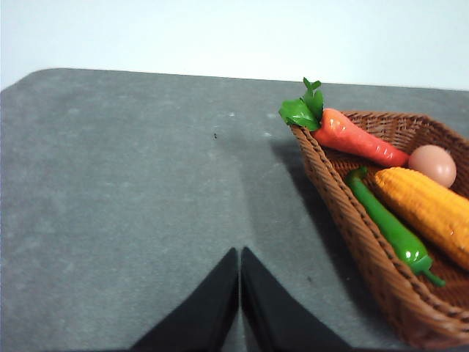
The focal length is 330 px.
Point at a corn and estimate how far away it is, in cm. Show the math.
Position in the image: (429, 204)
Endpoints: (415, 229), (448, 189)
Span in pixels = sqrt((448 - 415)^2 + (229 - 189)^2) = 52 px
True span: about 4.4 cm
Distance from the camera = focal length * true span / span in pixels = 330 * 4.4 / 52 = 27.9 cm
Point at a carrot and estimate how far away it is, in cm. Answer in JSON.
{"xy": [359, 138], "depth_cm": 37.7}
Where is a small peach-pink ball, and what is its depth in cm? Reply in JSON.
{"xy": [434, 163], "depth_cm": 35.5}
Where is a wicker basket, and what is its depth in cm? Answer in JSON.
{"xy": [366, 235], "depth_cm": 22.6}
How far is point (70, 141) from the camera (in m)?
0.430
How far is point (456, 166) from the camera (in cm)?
37.3
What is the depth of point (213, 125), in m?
0.508
